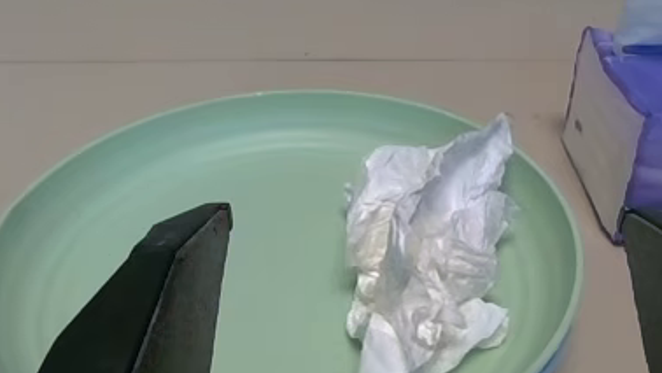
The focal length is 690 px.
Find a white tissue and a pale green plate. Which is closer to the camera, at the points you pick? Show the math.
White tissue: pixel (428, 211), depth ~ 19.2 cm
Pale green plate: pixel (277, 154), depth ~ 29.3 cm
Compare the depths: 19.2 < 29.3
Closer to the camera: white tissue
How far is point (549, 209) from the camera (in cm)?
23.2
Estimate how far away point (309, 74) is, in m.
0.41
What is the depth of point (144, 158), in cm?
27.6
